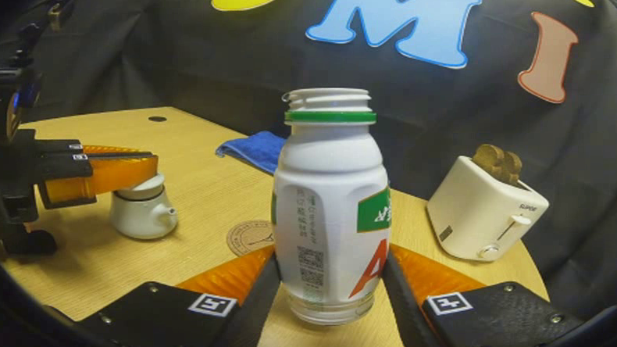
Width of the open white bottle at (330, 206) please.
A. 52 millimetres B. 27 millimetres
A. 52 millimetres
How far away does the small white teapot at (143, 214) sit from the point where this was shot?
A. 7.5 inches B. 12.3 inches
A. 7.5 inches
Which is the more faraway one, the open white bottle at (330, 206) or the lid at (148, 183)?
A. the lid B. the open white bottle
A. the lid
